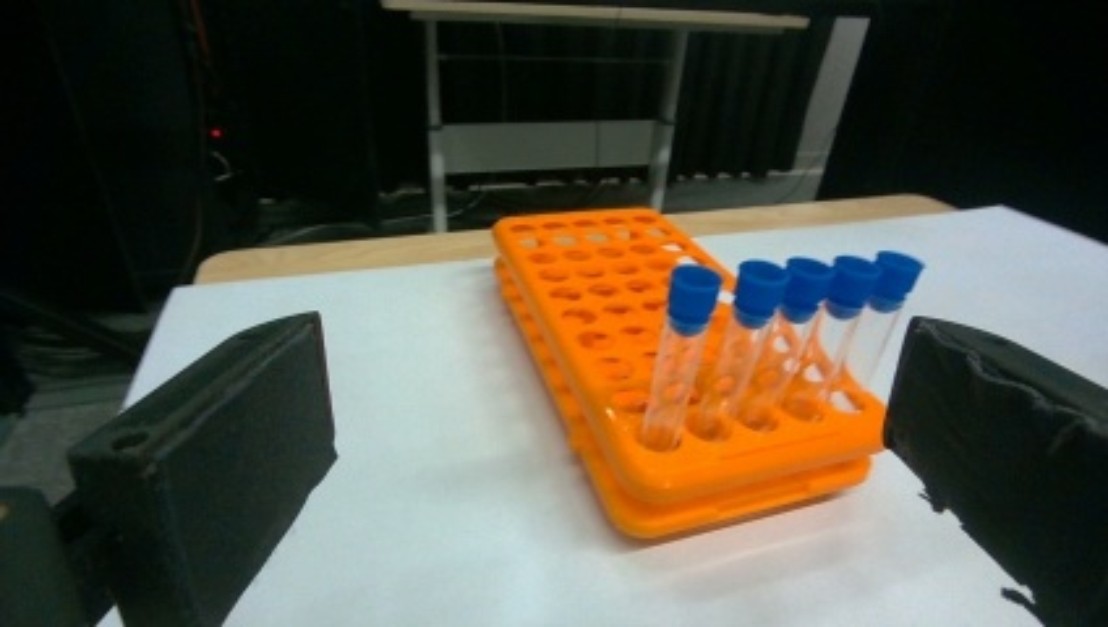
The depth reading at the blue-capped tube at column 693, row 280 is 0.178 meters.
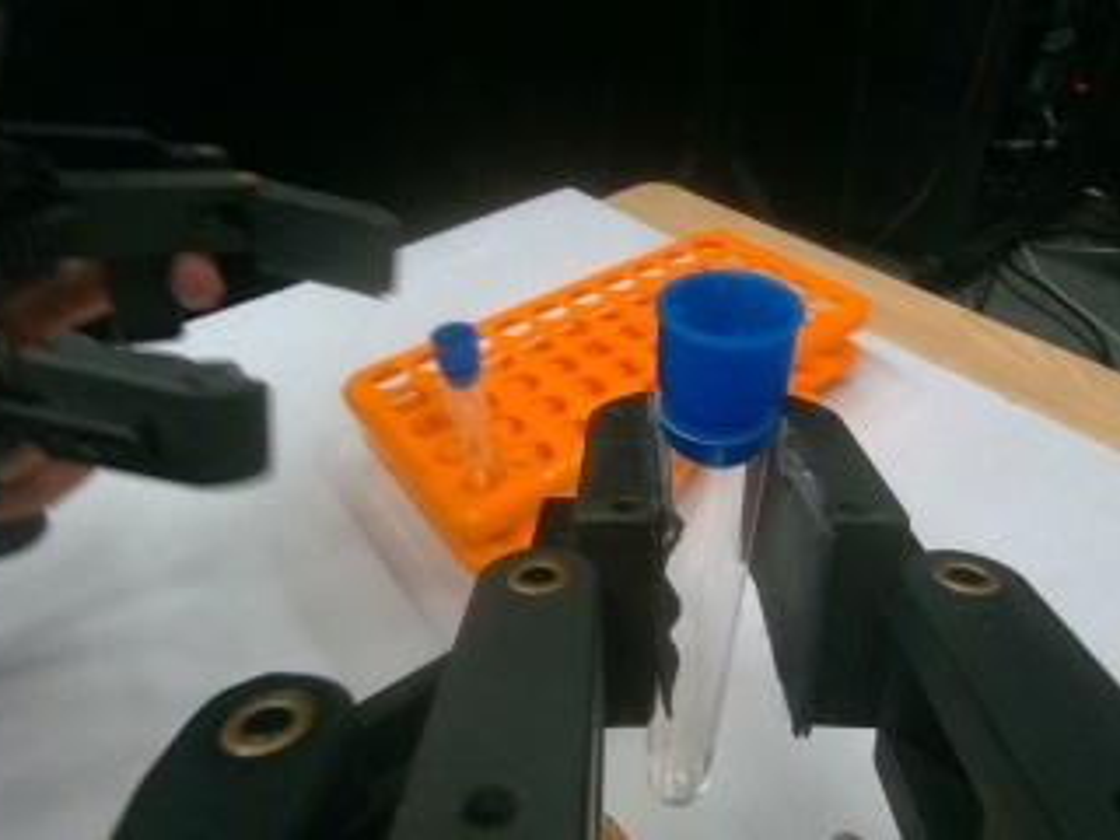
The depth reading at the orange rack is 0.372 meters.
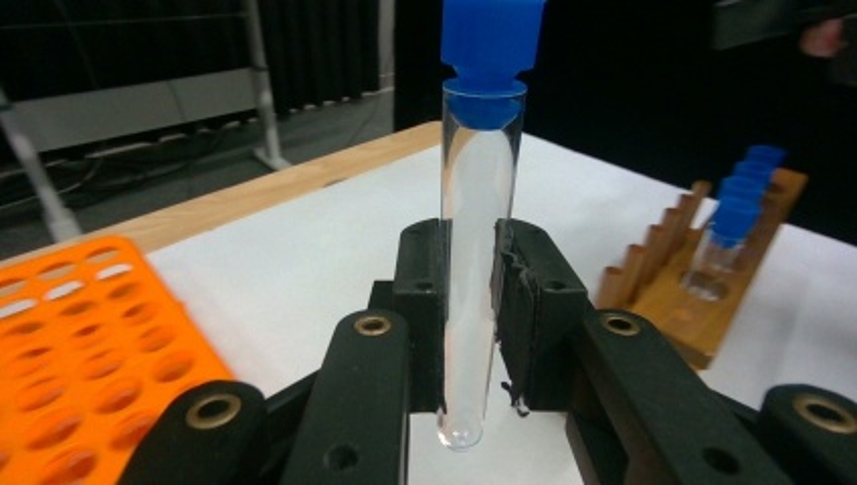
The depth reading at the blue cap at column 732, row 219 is 0.188 meters.
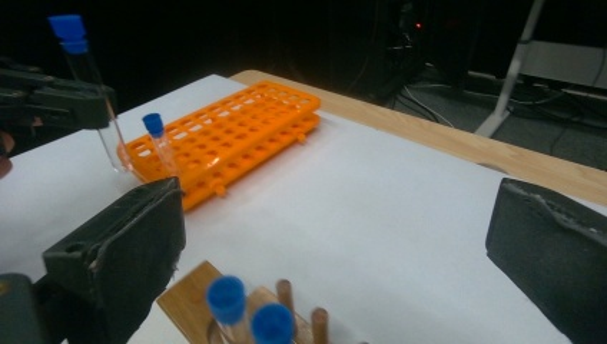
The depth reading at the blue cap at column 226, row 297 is 0.129 meters.
